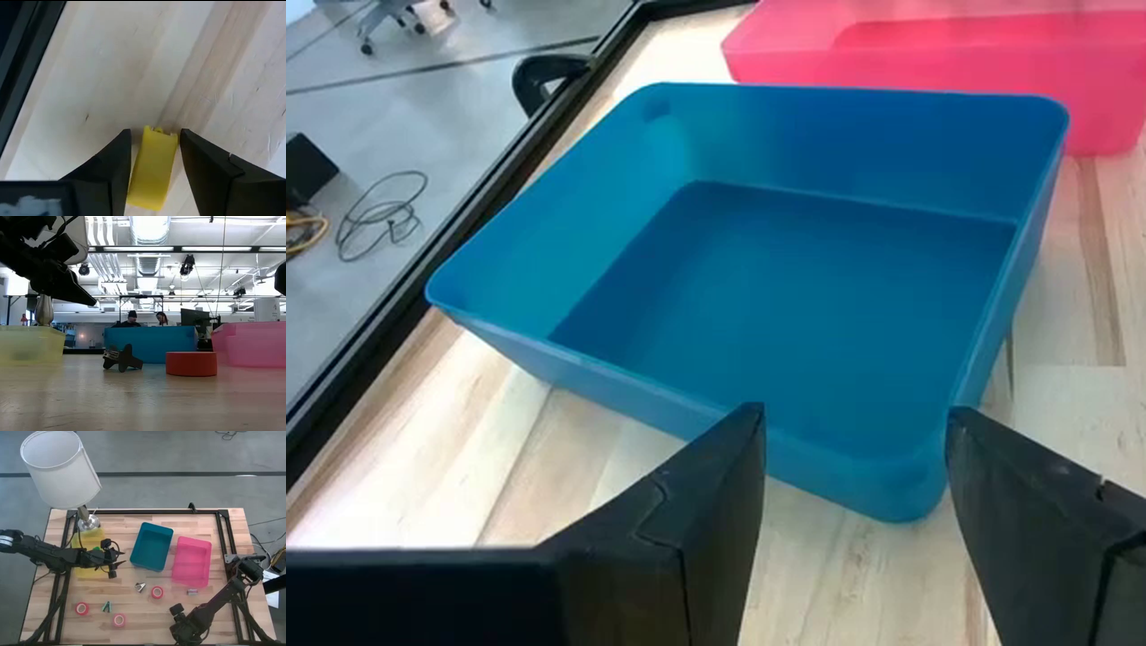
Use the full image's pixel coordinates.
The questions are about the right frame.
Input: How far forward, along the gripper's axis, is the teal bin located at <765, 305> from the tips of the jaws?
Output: 0.193 meters
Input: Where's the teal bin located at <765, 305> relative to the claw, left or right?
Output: left
